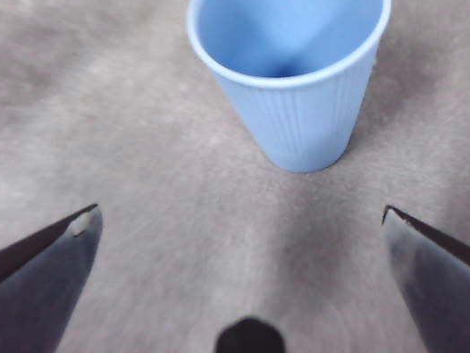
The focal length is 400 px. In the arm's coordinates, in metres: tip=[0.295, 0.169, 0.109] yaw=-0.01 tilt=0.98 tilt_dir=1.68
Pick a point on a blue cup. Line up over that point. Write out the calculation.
Blue cup: pixel (287, 17)
Spot straight below the gripper: (272, 287)
Gap right in the picture ≈ 0.019 m
Gap up in the picture ≈ 0.115 m
Picture right, in the arm's axes = (cos(yaw), sin(yaw)) = (cos(-0.01), sin(-0.01)) = (1.000, -0.010)
Picture up, in the arm's axes = (-sin(yaw), cos(yaw)) = (0.010, 1.000)
Move = gap right × picture right + gap up × picture up = 0.019 × (1.000, -0.010) + 0.115 × (0.010, 1.000) = (0.020, 0.115) m
New position = tip + move = (0.295, 0.169) + (0.020, 0.115) = (0.315, 0.284) m
Length of the move = √(0.020² + 0.115²) = 0.117 m
Already lined up (within 0.02 m)? 0.117 ≥ 0.02, so no
